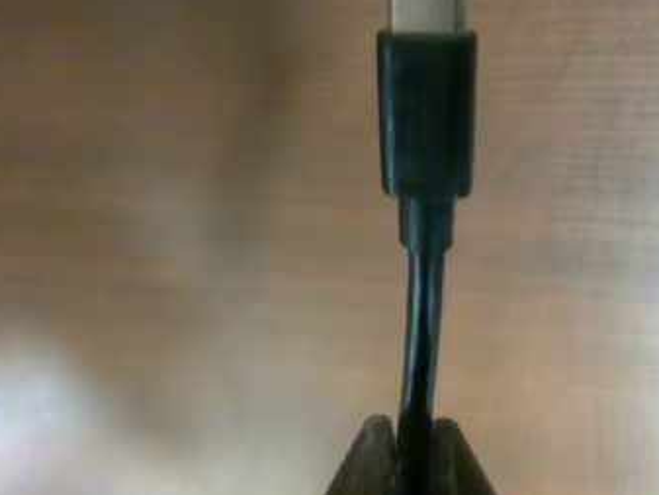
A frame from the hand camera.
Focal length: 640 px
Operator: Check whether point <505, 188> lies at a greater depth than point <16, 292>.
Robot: no
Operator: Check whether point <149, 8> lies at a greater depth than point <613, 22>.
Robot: yes
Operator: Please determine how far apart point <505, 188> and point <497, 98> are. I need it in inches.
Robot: approximately 0.7 inches
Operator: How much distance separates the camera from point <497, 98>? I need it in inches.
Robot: approximately 4.5 inches
